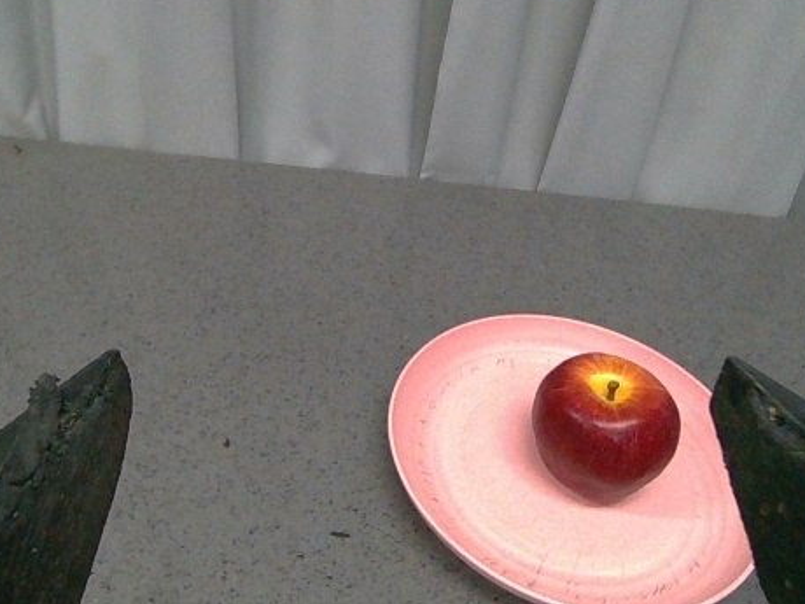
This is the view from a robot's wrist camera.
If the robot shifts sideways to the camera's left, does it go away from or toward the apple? away from
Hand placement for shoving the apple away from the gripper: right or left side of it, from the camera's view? left
